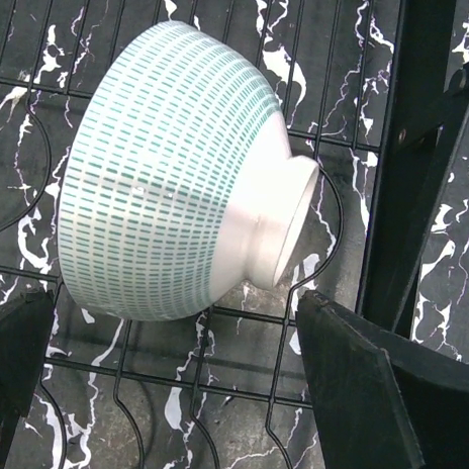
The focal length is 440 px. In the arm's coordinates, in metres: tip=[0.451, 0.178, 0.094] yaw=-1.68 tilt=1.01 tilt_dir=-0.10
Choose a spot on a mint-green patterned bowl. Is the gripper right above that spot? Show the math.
Mint-green patterned bowl: at (186, 192)
Where the gripper would land: (171, 298)
Error right in the image: about 0.006 m
Error up in the image: about 0.029 m
Image right, in the arm's axes = (cos(yaw), sin(yaw)) = (cos(-1.68), sin(-1.68)) = (-0.109, -0.994)
Image up, in the arm's axes = (-sin(yaw), cos(yaw)) = (0.994, -0.109)
Move = error right * image right + error up * image up = 0.006 * (-0.109, -0.994) + 0.029 * (0.994, -0.109) = (0.028, -0.009) m
Goal = tip + move = (0.451, 0.178) + (0.028, -0.009) = (0.479, 0.169) m
Distance to move = sqrt(0.028^2 + (-0.009)^2) = 0.029 m
Lined up (within 0.02 m)? 0.029 >= 0.02, so no
